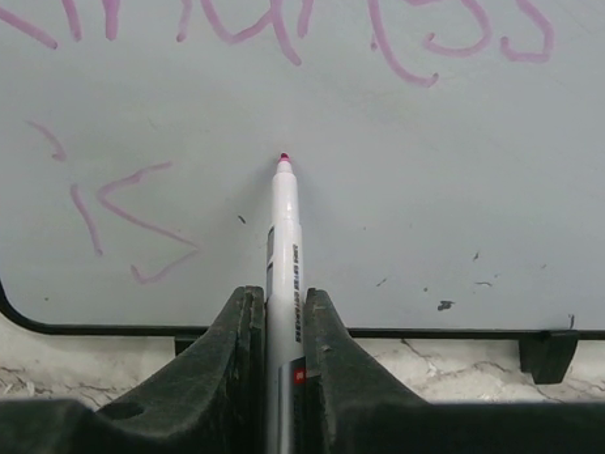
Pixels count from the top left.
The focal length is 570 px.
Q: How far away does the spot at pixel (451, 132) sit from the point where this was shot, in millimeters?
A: roughly 190 mm
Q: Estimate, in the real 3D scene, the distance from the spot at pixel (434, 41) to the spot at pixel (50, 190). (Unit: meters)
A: roughly 0.138 m
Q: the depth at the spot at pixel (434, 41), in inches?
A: roughly 6.7 in
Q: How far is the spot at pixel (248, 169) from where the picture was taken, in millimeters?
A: roughly 196 mm
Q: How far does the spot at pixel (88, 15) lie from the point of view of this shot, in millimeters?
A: roughly 164 mm
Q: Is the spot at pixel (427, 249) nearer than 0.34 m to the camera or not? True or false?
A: true
